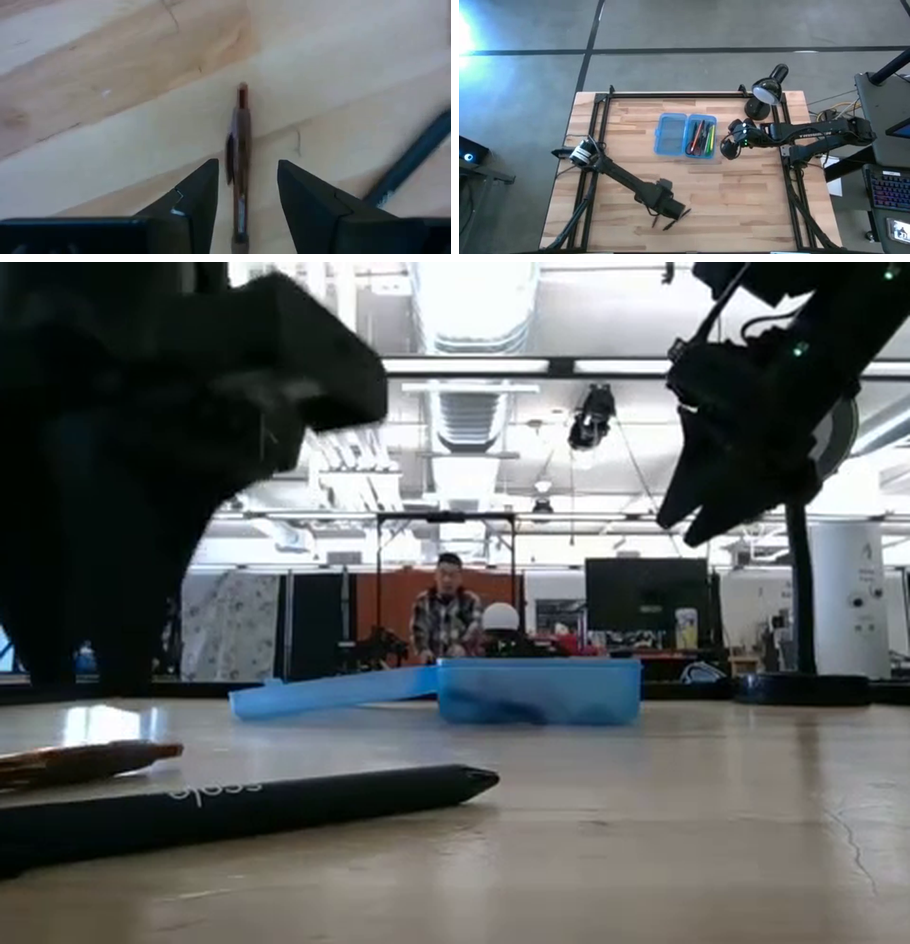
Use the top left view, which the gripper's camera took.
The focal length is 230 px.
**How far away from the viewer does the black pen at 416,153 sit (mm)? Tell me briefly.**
From the viewpoint of this photo, the black pen at 416,153 is 142 mm away.

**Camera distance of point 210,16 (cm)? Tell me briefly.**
Along the camera's viewing axis, point 210,16 is 12.2 cm out.

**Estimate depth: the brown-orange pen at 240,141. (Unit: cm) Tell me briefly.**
In camera coordinates, the brown-orange pen at 240,141 has a depth of 13.7 cm.

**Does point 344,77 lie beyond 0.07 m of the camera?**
Yes.

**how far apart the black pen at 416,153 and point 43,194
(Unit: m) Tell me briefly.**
The direct distance between the black pen at 416,153 and point 43,194 works out to 0.244 m.

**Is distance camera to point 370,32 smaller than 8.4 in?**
Yes.

